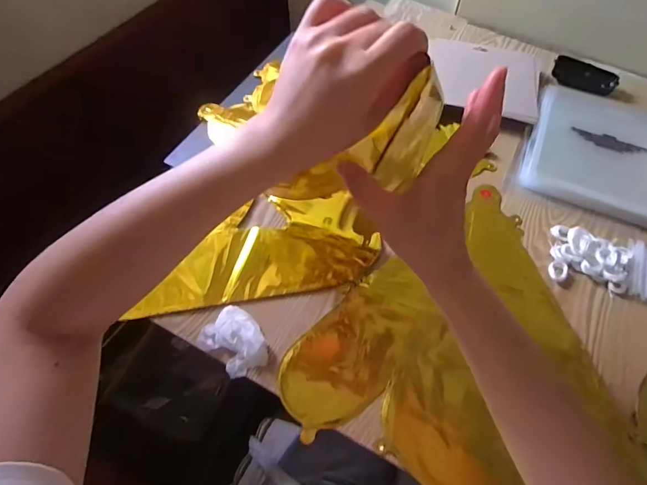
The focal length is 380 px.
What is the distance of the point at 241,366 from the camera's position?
0.45 metres

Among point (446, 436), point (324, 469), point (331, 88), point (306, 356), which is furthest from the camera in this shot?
point (324, 469)

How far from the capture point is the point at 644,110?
2.157 ft

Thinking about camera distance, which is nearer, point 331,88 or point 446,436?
point 331,88

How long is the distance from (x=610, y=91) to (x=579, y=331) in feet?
1.56

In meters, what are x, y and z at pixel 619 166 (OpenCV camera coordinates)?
(0.458, -0.117, 0.579)

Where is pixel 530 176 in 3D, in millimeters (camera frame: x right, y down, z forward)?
(316, -100, 576)

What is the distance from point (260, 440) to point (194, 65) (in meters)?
0.92

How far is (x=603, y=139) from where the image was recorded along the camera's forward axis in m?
0.60

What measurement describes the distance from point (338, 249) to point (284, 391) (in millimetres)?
194

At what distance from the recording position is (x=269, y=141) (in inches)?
9.79

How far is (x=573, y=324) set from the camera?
48.0 centimetres

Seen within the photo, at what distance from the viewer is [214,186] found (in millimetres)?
250

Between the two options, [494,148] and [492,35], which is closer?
[494,148]

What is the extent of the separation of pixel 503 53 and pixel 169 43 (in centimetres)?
77.3

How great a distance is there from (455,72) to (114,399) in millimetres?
942

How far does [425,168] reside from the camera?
253mm

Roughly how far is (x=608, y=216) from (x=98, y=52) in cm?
101.8

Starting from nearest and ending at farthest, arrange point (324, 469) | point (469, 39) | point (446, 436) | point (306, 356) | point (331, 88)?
point (331, 88), point (446, 436), point (306, 356), point (324, 469), point (469, 39)

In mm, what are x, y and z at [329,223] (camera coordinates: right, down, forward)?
(9, -28, 580)

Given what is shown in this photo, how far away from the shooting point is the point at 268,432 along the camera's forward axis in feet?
2.27

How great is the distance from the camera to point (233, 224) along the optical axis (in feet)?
1.78

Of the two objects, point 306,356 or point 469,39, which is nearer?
point 306,356
